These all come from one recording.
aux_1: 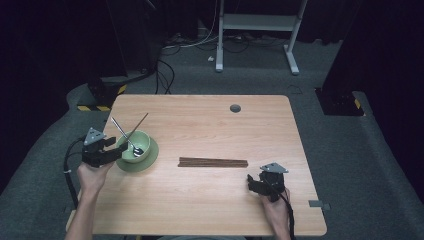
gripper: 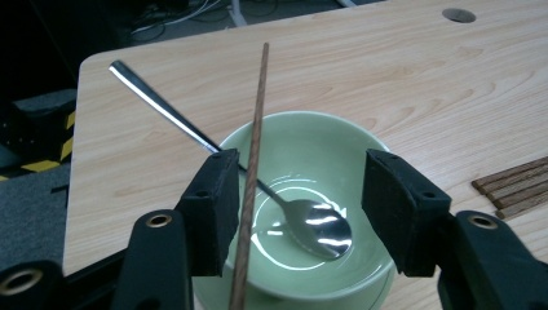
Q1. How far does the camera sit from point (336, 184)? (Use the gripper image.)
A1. 21.5 cm.

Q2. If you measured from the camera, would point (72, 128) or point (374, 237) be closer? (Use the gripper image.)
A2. Point (374, 237) is closest.

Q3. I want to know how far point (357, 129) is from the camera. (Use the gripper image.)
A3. It's about 19.0 cm away.

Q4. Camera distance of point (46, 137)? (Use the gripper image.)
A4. Close to 110.3 cm.

